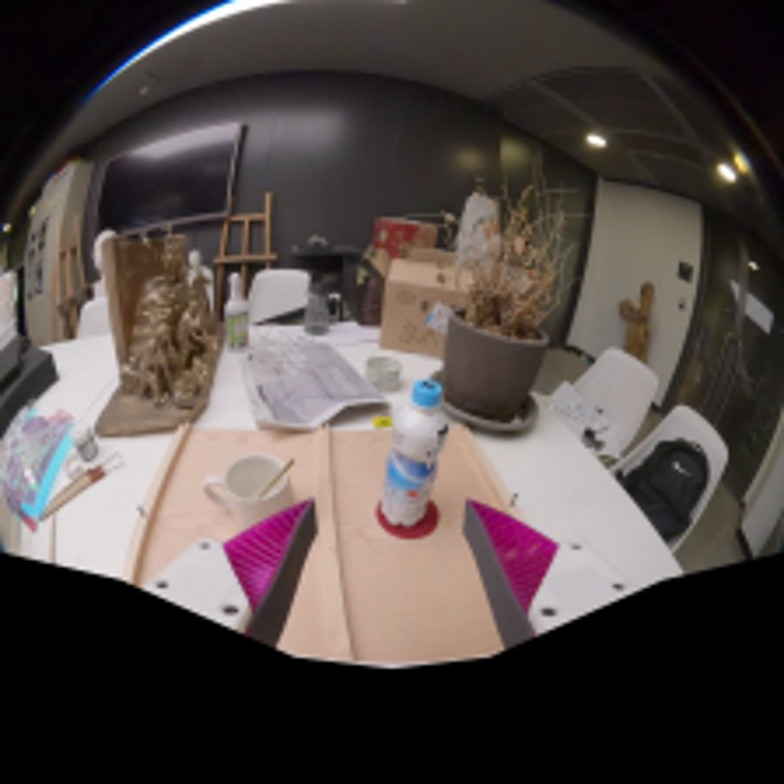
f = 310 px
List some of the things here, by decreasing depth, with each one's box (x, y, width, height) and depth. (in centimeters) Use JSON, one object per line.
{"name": "white chair", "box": [248, 270, 64, 56], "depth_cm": 164.3}
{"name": "white chair", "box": [574, 346, 84, 109], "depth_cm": 117.0}
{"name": "cardboard box", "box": [378, 252, 91, 105], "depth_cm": 84.5}
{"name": "gray plant pot", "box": [444, 315, 106, 109], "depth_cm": 58.3}
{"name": "bronze figurine sculpture", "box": [98, 234, 122, 200], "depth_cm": 49.5}
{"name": "red round coaster", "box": [378, 500, 63, 39], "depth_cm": 40.3}
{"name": "white mug", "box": [203, 455, 91, 73], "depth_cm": 36.2}
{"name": "plastic bottle with blue cap", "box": [382, 382, 66, 146], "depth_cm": 32.1}
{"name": "wooden board", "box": [133, 427, 371, 238], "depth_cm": 29.9}

